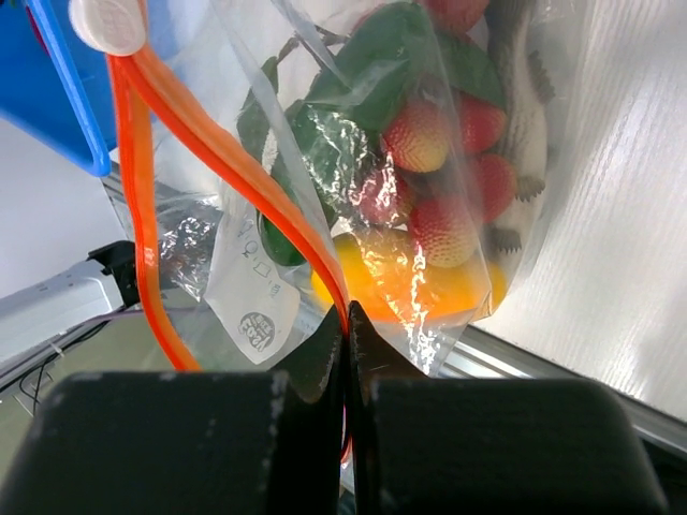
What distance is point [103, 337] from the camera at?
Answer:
About 0.858 m
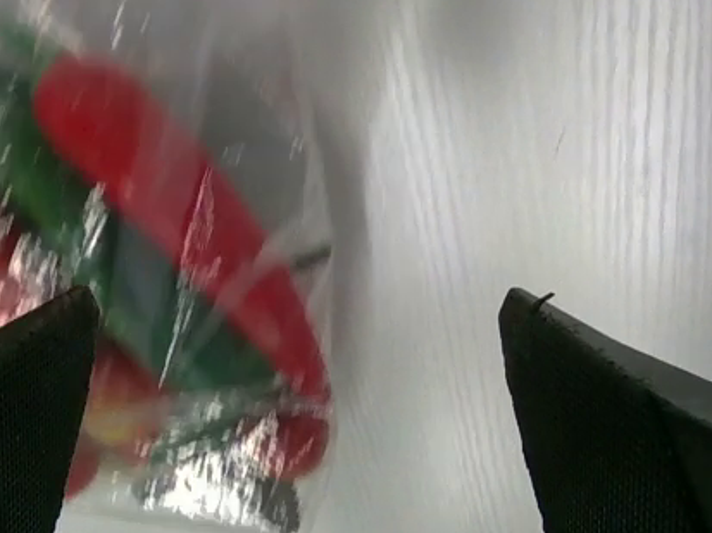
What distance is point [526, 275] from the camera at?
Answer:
About 0.276 m
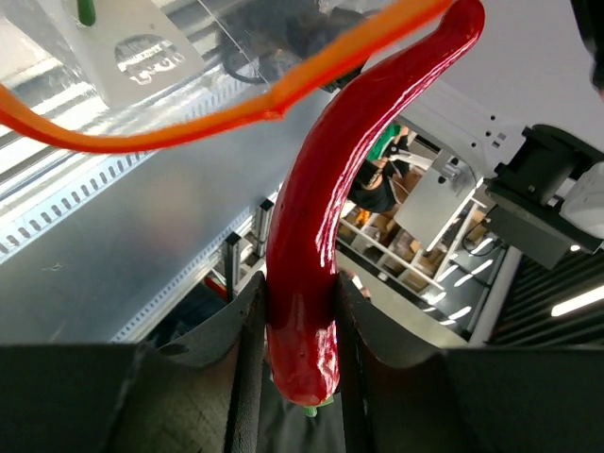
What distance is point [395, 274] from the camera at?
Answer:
About 4.312 m
